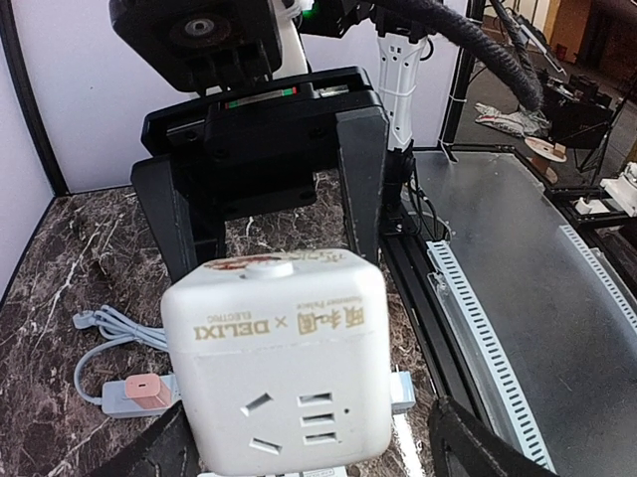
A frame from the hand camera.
> Which is at a greater distance from the camera, pixel (102, 181) or pixel (372, 331)?
Pixel (102, 181).
> Estimate the depth separation of pixel (72, 389) relative to pixel (337, 25).
~0.161 meters.
> So how far away from us is pixel (113, 238) in this picture?
~0.575 meters.
> Give me the range from the camera to pixel (23, 119).
~0.558 meters.
